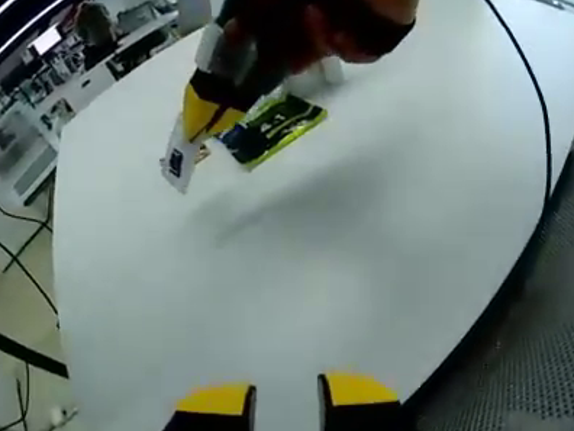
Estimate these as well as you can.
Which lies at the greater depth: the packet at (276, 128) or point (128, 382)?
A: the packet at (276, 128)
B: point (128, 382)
A
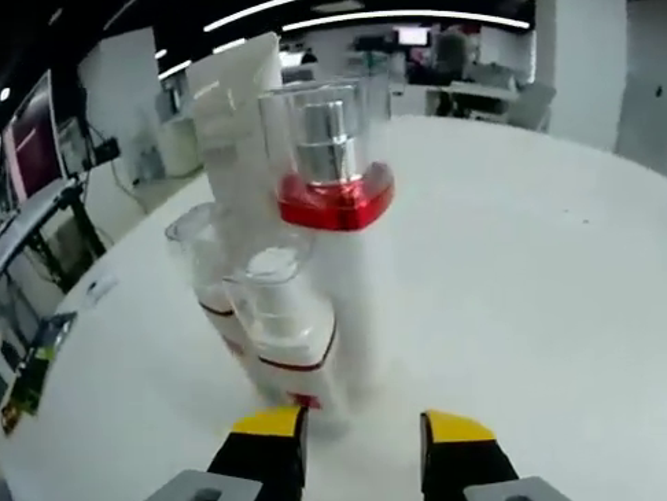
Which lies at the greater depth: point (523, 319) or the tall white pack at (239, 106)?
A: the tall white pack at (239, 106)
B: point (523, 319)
B
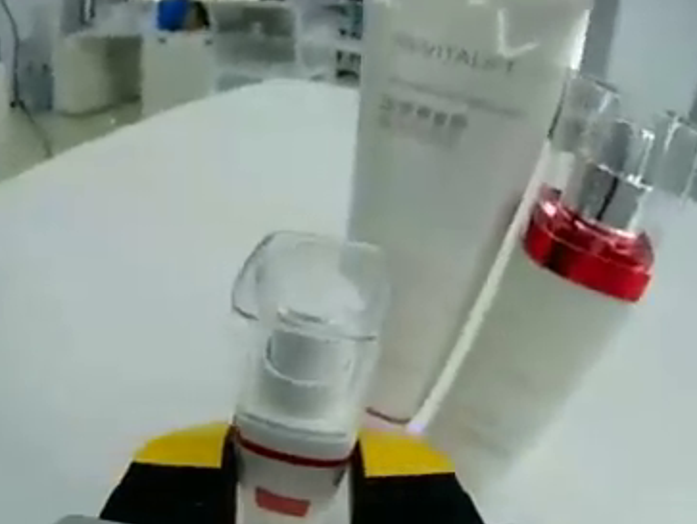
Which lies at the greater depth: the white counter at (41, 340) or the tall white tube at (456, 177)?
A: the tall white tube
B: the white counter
B
